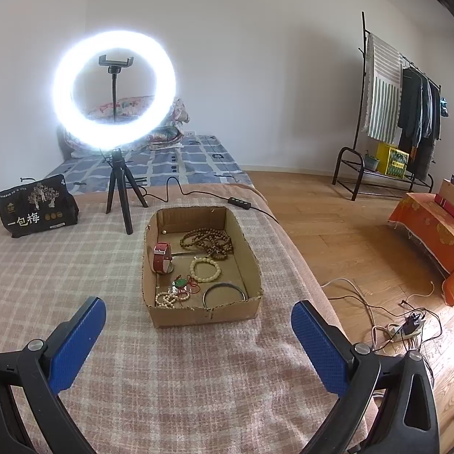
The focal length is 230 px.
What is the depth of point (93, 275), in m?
0.40
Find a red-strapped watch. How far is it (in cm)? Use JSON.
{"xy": [161, 258], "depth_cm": 37.3}
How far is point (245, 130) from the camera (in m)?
1.67
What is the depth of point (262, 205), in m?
0.66
